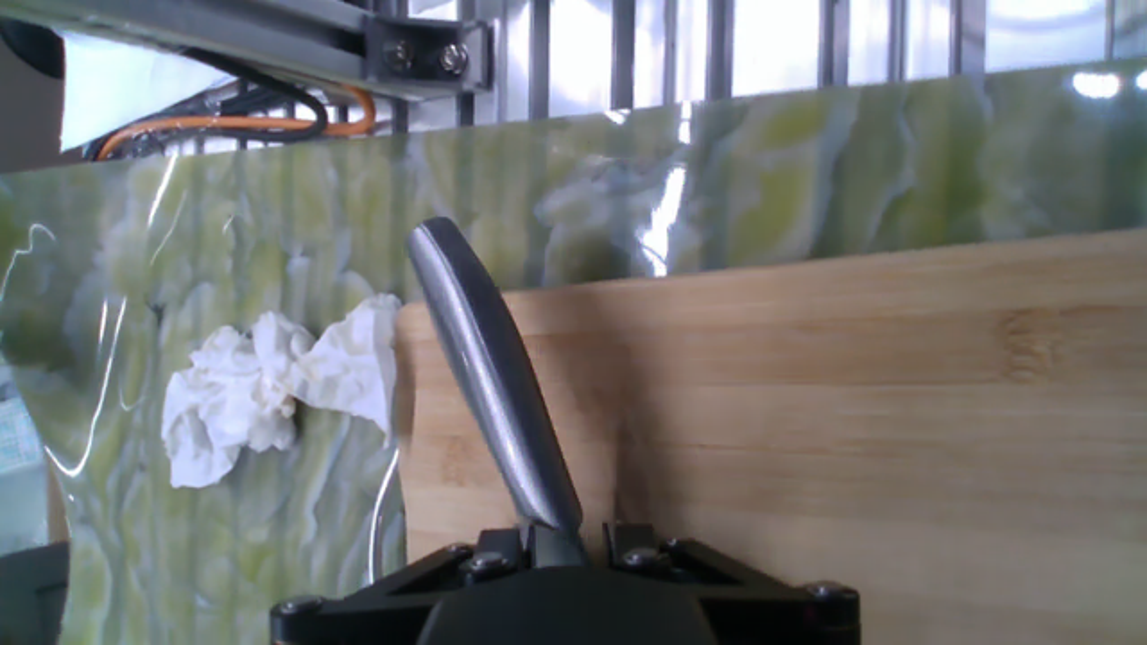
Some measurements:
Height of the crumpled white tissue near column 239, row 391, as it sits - 0.9 inches.
